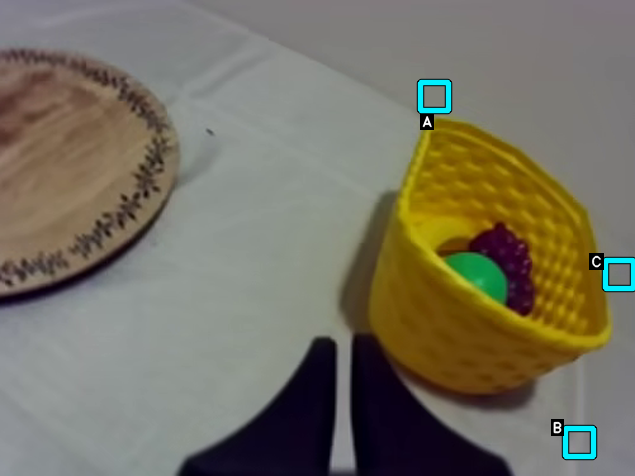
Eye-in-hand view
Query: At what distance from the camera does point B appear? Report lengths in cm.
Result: About 34.4 cm from the camera.
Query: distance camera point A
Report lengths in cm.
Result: Point A sits about 61.6 cm away.
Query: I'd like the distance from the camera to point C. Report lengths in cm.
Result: Roughly 56.6 cm.
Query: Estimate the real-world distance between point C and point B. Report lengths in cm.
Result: Around 31.3 cm, point to point.
